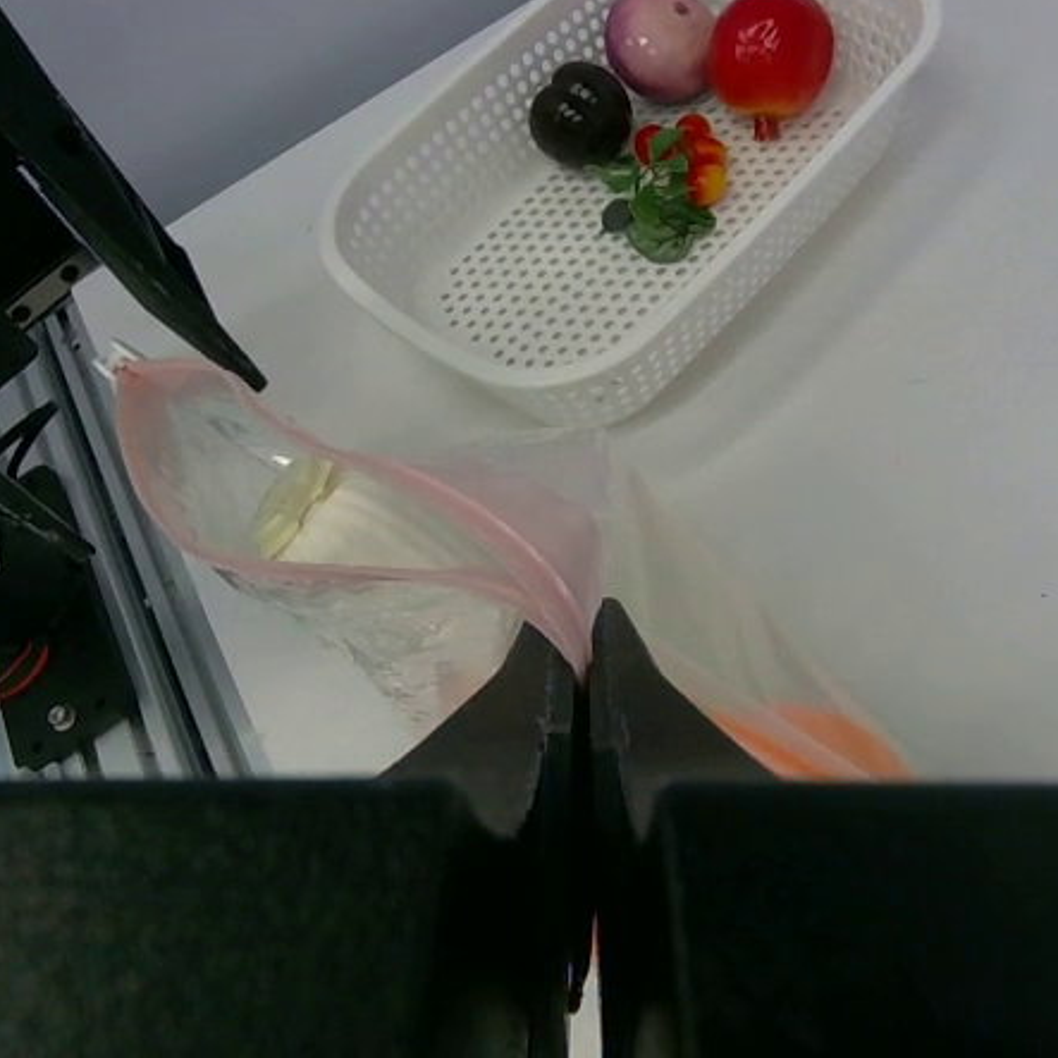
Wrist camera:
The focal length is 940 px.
**Question:** Find the true width of the dark eggplant. Report lengths in centimeters. Just the number.
**Answer:** 6

